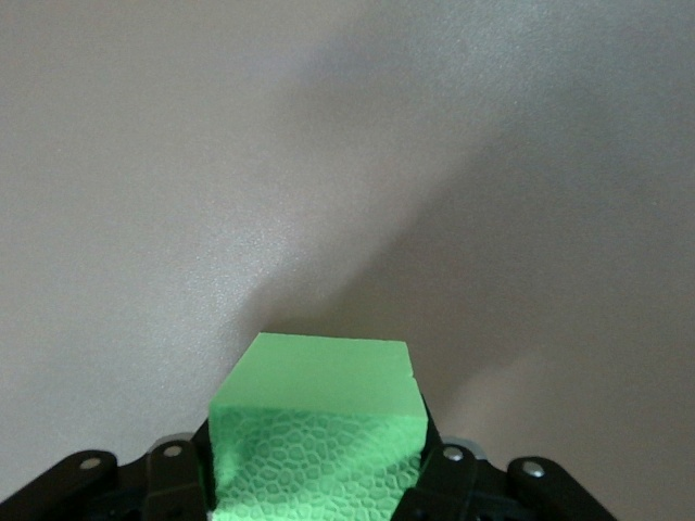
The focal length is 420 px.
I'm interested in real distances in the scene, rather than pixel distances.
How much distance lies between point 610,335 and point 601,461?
0.056 metres

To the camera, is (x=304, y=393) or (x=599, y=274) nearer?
(x=304, y=393)

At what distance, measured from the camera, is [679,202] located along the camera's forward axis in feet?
0.528

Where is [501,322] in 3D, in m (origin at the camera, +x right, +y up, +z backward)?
(0.061, -0.023, -0.170)

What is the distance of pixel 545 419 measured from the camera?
176 millimetres

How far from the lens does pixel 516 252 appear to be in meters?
0.166

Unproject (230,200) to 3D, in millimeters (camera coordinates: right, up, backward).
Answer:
(-47, 26, -165)

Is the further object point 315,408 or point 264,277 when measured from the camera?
point 264,277

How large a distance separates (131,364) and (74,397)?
1.22 inches

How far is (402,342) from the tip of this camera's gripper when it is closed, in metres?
0.044

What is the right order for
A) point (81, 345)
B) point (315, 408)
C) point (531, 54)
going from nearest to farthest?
1. point (315, 408)
2. point (531, 54)
3. point (81, 345)

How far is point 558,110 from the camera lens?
0.157 m

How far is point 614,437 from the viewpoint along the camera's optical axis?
0.579 feet

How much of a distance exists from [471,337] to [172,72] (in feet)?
0.512

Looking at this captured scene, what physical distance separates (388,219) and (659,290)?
0.112 metres

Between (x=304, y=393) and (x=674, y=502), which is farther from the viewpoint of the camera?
(x=674, y=502)

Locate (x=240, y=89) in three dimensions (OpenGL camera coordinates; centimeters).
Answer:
(-4.2, 6.7, -15.9)

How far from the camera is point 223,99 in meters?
0.159

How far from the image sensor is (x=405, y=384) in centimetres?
13.1

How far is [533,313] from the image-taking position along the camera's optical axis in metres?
0.169

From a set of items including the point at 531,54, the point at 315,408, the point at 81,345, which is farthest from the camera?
the point at 81,345

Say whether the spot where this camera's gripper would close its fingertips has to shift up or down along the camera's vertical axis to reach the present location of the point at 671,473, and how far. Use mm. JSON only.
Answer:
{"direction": "down", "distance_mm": 27}

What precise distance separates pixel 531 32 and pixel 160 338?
0.615 ft

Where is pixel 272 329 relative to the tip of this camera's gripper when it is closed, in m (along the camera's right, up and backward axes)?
(-0.022, 0.036, -0.009)

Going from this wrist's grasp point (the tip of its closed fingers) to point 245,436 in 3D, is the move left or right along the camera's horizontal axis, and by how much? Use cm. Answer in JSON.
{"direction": "left", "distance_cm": 1.8}

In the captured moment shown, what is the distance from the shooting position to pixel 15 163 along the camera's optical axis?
16.5 cm

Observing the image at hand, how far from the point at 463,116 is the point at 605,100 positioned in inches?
2.09
